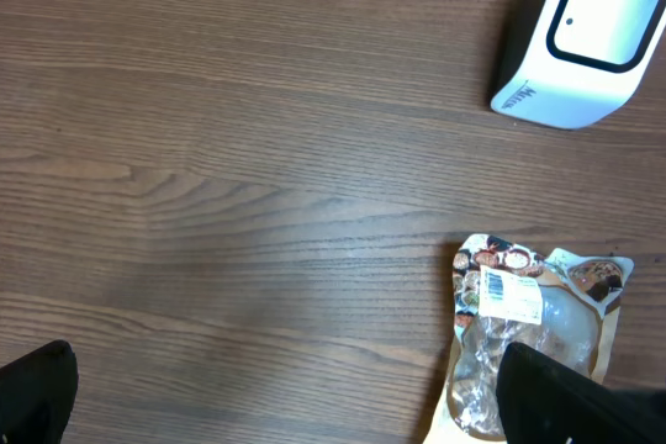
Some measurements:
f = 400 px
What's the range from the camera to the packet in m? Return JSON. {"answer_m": 0.342}
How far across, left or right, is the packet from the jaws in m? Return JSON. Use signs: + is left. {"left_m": -0.240}
